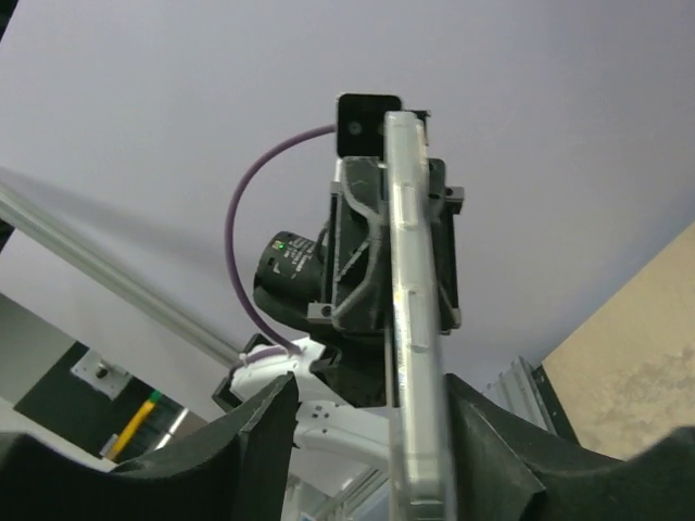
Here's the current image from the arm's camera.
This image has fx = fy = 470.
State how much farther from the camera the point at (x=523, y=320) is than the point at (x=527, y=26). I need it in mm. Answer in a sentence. The camera's distance to the point at (x=523, y=320) is greater than its distance to the point at (x=527, y=26) by 154 millimetres.
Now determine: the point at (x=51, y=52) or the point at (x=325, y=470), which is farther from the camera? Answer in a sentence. Between the point at (x=51, y=52) and the point at (x=325, y=470), the more distant from the lens is the point at (x=325, y=470).
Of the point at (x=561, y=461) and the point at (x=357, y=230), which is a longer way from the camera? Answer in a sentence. Of the point at (x=561, y=461) and the point at (x=357, y=230), the one sitting further away is the point at (x=357, y=230).
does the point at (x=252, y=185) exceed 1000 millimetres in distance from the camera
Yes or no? no
